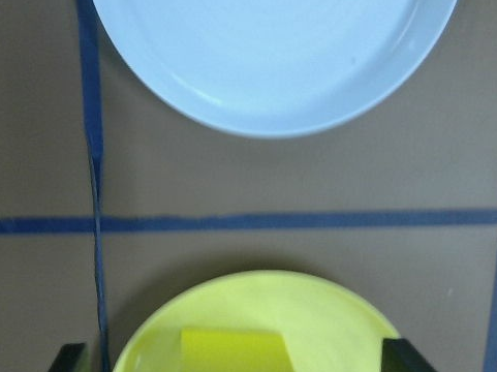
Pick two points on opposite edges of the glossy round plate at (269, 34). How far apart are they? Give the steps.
True size ≈ 16.9 cm
Edge pixels: (109, 34), (439, 34)
Size in the image = 439 − 109 = 330 px
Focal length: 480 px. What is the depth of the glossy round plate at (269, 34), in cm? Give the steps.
Distance from the camera = focal length × true size / size in the image = 480 × 16.9 / 330 = 24.6 cm
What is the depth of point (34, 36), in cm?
25.4
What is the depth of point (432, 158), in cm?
27.0
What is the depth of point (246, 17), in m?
0.25
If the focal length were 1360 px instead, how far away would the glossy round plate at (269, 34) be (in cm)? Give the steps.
Distance from the camera = focal length × true size / size in the image = 1360 × 16.9 / 330 = 69.6 cm
